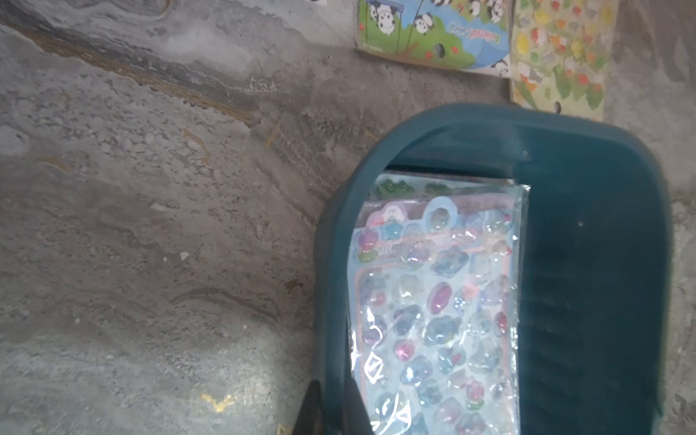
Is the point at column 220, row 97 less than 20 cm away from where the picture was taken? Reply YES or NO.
YES

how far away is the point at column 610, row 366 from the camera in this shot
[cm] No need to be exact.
14 cm

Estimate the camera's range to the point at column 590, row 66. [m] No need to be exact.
0.21 m

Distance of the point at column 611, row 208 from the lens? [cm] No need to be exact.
14 cm

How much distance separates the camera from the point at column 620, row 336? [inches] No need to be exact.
5 in

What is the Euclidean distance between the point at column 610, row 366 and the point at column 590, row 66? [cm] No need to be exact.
18 cm

